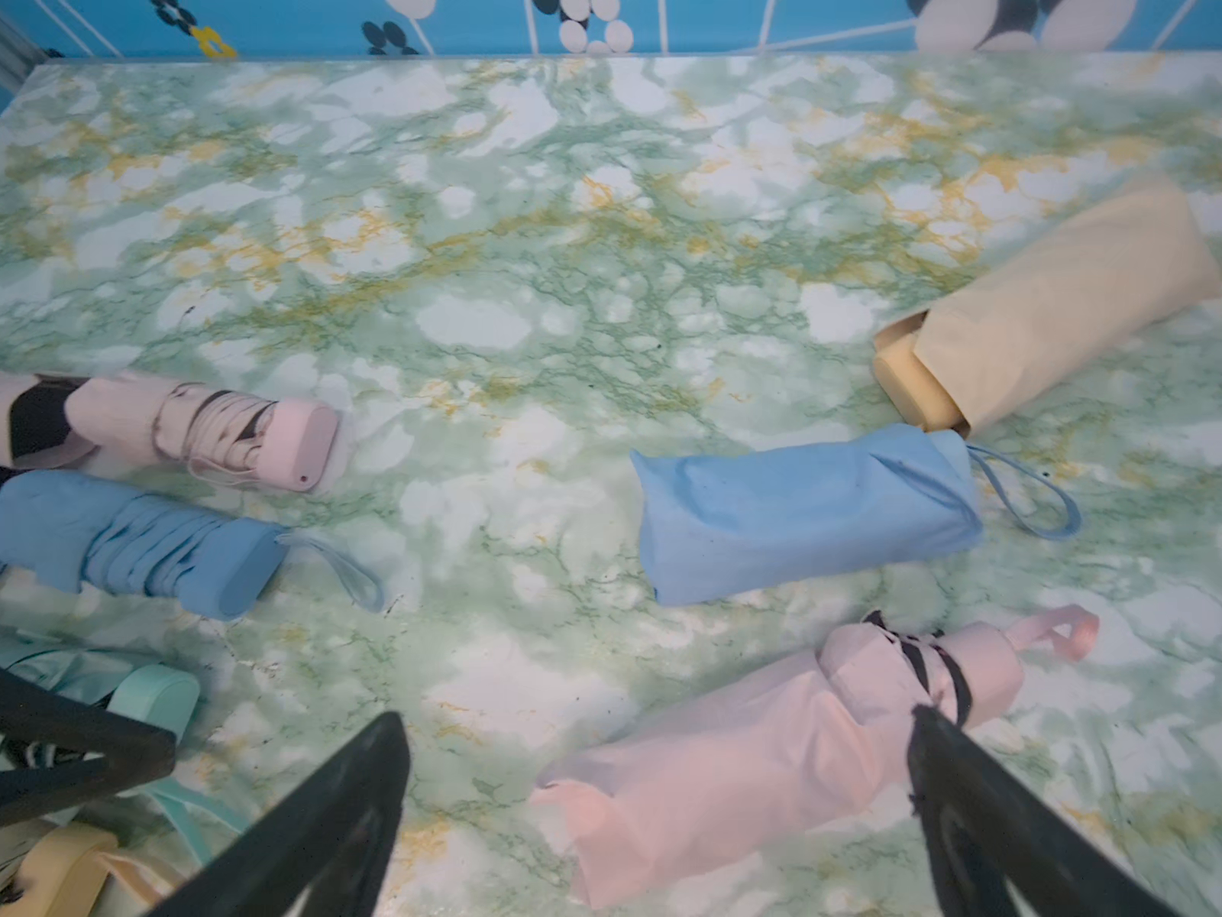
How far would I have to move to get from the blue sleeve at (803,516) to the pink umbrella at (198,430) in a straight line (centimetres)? 34.6 centimetres
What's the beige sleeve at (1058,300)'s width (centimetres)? 7.0 centimetres
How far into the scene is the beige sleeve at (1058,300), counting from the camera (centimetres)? 27.2 centimetres
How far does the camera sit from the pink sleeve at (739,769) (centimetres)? 20.4 centimetres
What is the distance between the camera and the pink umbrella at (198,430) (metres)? 0.302 metres
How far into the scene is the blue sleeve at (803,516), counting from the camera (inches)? 9.5 inches
